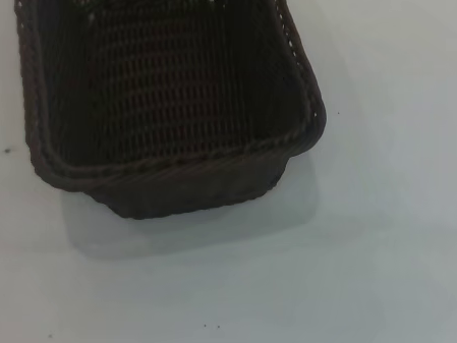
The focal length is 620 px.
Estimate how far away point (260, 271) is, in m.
0.475
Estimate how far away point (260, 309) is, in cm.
46.0
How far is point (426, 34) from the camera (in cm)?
62.1
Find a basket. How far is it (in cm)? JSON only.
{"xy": [171, 105], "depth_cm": 52.4}
